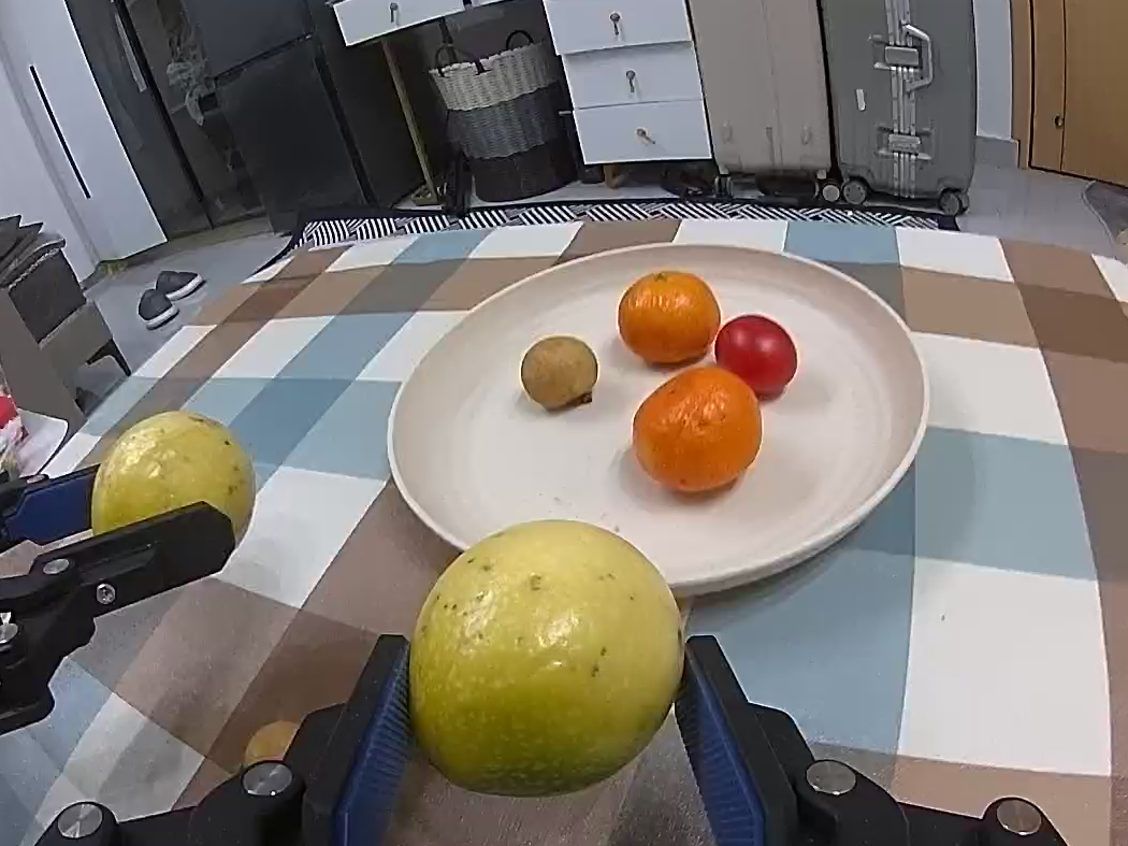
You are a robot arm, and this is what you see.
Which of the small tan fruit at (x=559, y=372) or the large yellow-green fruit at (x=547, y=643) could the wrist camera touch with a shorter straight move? the large yellow-green fruit
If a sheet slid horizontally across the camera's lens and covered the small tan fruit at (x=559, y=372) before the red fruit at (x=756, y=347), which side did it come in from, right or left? left
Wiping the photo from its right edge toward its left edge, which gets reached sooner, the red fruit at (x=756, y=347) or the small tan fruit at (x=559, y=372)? the red fruit
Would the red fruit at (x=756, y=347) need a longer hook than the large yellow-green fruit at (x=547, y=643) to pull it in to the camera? yes
